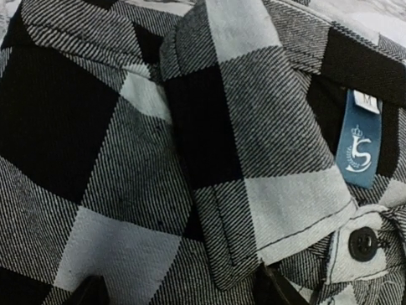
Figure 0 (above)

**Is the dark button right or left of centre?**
Right

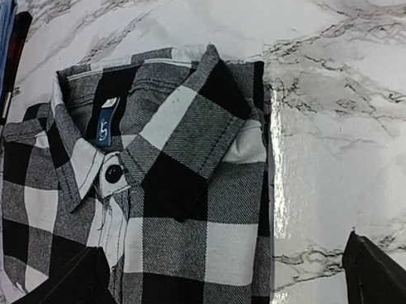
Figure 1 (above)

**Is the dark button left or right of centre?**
Left

